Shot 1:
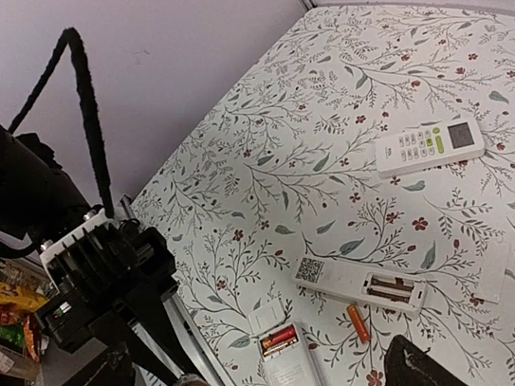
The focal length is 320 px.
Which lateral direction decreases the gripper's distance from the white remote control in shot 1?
right
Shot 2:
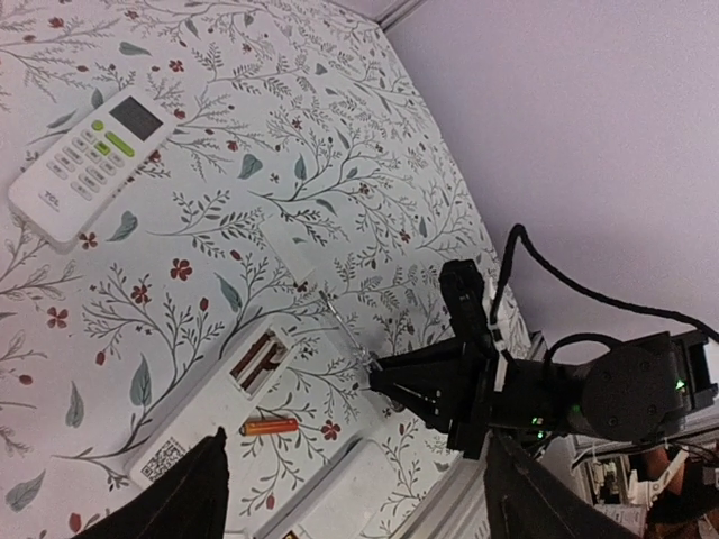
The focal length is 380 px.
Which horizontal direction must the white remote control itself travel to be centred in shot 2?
right
